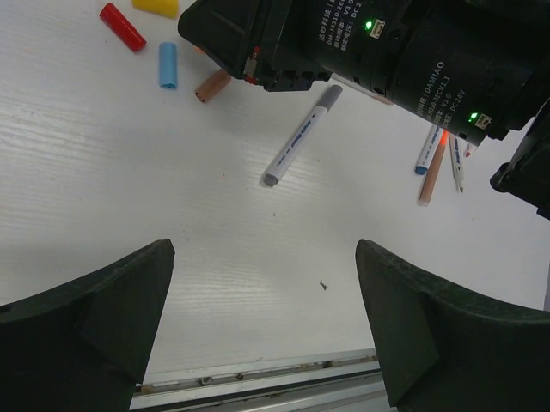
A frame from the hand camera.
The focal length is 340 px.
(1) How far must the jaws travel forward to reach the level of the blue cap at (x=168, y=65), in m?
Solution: 0.153 m.
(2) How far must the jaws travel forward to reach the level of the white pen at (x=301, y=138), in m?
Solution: 0.162 m.
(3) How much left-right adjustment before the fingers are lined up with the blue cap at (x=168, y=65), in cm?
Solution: Left by 7.3 cm.
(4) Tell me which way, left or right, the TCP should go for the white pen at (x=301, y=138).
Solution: Right.
